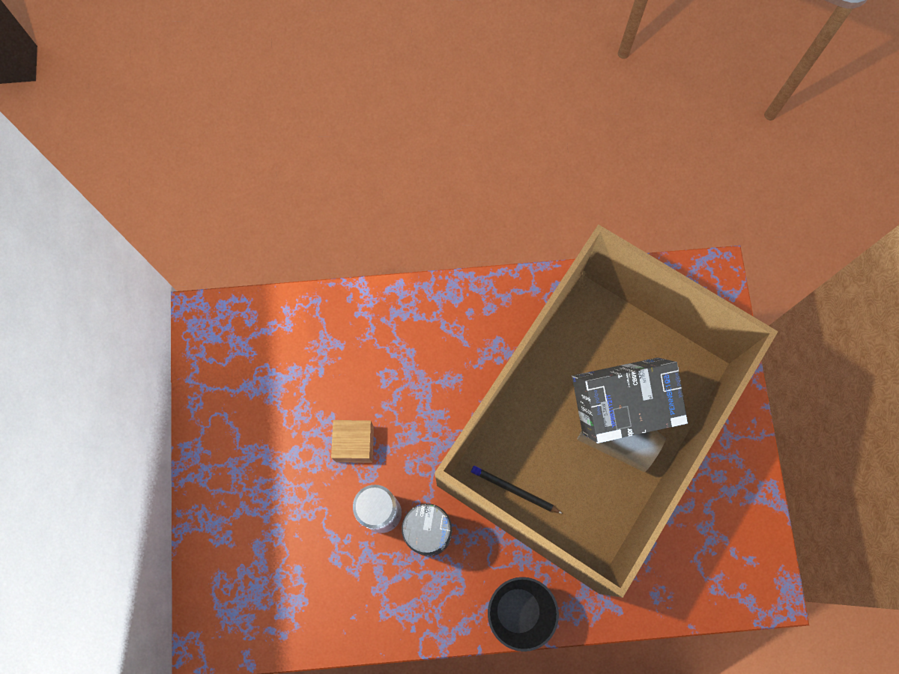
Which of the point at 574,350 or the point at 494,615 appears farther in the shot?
the point at 574,350

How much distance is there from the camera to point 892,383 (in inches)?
53.69

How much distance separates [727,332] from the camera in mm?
1167

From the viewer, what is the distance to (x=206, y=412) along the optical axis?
1.242 metres

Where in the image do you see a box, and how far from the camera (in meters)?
[629,399], 1.090 meters

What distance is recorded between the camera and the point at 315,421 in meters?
1.238

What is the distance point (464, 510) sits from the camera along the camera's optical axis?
3.955 feet

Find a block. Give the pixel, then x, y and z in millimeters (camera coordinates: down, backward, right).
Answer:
(352,441), at (140, -1179, -130)

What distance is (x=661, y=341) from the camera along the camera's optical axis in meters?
1.263

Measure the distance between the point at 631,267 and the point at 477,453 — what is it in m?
0.329

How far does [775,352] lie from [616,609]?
856 mm

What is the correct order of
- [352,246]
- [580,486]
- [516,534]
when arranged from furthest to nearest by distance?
[352,246] → [580,486] → [516,534]

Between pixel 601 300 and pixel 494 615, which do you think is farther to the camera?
pixel 601 300

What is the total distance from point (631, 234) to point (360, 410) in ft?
3.321

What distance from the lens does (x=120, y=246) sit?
1.093m

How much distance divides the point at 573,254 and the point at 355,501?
3.570ft

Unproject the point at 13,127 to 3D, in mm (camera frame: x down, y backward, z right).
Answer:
(-197, -827, -410)

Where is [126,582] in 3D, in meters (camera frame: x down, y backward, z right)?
(0.284, -1.020, -0.374)

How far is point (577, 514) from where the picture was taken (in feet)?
3.939
